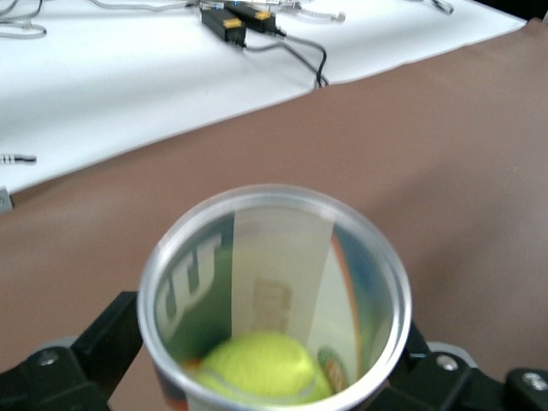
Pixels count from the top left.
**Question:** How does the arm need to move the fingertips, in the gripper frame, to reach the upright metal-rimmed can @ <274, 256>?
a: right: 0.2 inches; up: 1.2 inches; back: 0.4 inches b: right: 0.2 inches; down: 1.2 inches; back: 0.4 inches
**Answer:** a

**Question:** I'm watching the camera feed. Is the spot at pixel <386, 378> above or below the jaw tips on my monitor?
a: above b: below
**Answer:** b

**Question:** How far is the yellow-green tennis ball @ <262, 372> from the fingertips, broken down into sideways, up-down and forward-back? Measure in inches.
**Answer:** right: 0.1 inches; down: 0.4 inches; back: 0.8 inches

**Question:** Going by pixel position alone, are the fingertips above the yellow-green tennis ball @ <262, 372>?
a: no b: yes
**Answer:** b

